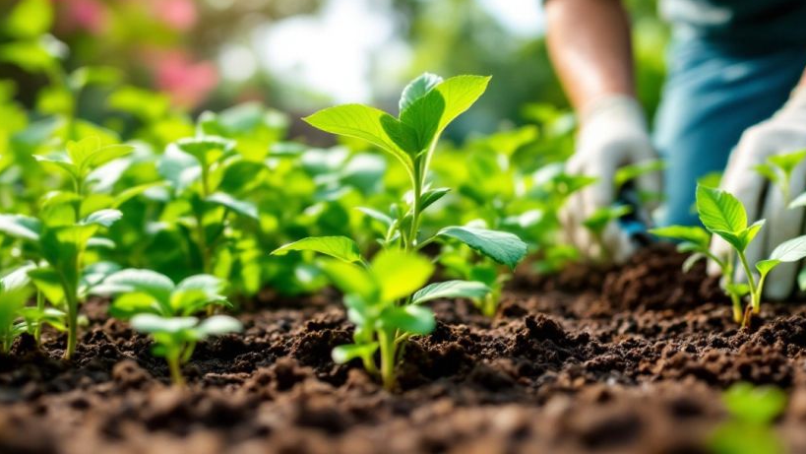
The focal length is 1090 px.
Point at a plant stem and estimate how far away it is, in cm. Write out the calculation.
Pixel: (416, 206)
Edge pixels: (412, 249), (420, 162)
Span in the image = sqrt((420 - 412)**2 + (249 - 162)**2) = 87 px
True span ~ 5.8 cm
Distance from the camera = focal length * true span / span in the image = 1090 * 5.8 / 87 = 72.7 cm
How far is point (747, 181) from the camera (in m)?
0.998
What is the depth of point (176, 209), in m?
0.904
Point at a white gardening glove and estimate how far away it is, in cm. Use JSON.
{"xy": [804, 175], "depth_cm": 99.9}
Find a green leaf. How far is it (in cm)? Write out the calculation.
Pixel: (358, 126)
Edge pixels: (318, 111), (409, 159)
Span in the image = sqrt((409 - 318)**2 + (159 - 111)**2) = 103 px
True span ~ 6.5 cm
Distance from the camera = focal length * true span / span in the image = 1090 * 6.5 / 103 = 68.8 cm
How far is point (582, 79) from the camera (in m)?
1.425
